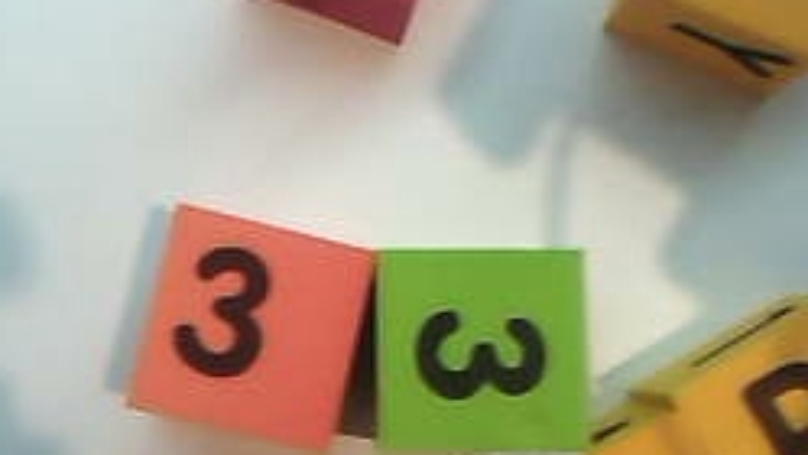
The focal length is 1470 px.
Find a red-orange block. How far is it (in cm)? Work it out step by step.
Pixel: (261, 307)
Edges: (154, 304), (355, 354)
Apparent size = sqrt((355 - 154)^2 + (354 - 304)^2) = 207 px
Actual size ≈ 5.0 cm
Depth = focal length * actual size / apparent size = 1470 * 5.0 / 207 = 35.5 cm
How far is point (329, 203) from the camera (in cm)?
41.0
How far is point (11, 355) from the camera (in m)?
0.404
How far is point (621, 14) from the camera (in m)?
0.399
